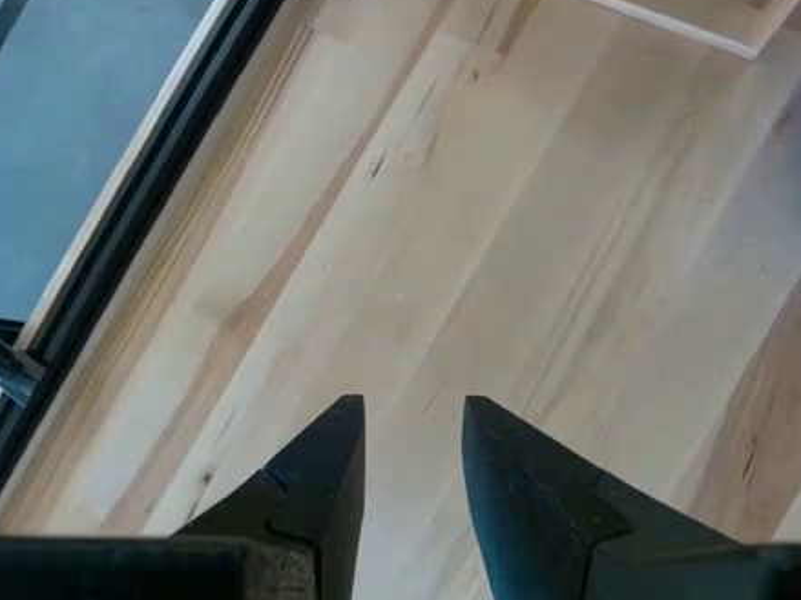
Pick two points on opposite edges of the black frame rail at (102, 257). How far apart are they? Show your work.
Physical size ≈ 2.6 cm
Opposite edges: (84, 247), (125, 270)
Size in the image = sqrt((125 - 84)^2 + (270 - 247)^2) = 47 px
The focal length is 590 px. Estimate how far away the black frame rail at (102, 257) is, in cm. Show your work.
Distance from the camera = focal length * physical size / size in the image = 590 * 2.6 / 47 = 32.6 cm
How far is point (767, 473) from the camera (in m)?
0.27
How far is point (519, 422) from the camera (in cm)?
9.3
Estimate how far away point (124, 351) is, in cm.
35.2
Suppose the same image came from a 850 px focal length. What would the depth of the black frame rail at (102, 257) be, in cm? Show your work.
Distance from the camera = focal length * physical size / size in the image = 850 * 2.6 / 47 = 47.0 cm
